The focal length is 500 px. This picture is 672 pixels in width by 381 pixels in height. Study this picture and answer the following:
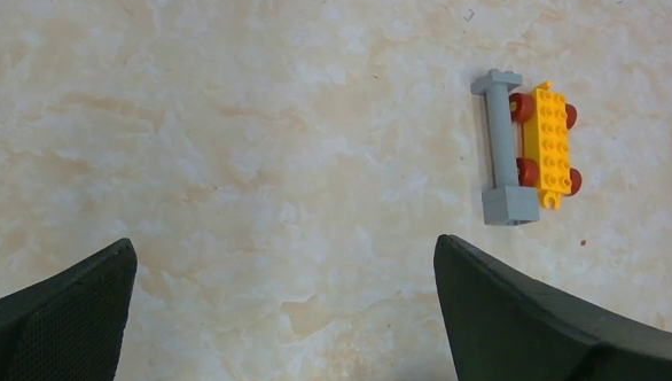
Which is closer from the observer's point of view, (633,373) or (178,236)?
(633,373)

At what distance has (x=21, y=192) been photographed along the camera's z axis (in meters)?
0.322

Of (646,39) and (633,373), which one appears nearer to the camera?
(633,373)

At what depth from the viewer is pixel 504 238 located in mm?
457

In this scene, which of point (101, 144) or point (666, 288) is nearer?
point (101, 144)

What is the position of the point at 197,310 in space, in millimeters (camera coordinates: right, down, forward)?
(-100, 86, 349)

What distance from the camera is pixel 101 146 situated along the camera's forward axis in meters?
0.348

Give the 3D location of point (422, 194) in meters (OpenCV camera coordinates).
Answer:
(0.073, 0.003, 0.436)

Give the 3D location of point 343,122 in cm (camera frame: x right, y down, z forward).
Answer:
(0.5, -5.8, 42.5)

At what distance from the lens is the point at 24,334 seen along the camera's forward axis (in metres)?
0.080

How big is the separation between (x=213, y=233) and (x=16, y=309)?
281mm

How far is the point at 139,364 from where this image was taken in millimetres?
327

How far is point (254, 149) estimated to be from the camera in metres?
0.390

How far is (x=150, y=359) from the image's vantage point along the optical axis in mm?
330

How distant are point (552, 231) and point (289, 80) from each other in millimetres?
278

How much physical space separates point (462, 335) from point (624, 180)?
1.554 ft

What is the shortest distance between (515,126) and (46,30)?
0.415 metres

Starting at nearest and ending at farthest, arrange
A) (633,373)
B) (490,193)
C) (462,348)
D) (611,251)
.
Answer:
1. (633,373)
2. (462,348)
3. (490,193)
4. (611,251)

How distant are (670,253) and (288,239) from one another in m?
0.394

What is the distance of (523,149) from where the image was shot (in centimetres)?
48.2

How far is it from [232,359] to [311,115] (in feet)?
0.664

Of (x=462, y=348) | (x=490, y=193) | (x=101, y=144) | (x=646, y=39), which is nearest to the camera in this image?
(x=462, y=348)

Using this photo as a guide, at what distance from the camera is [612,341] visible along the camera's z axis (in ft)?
0.253
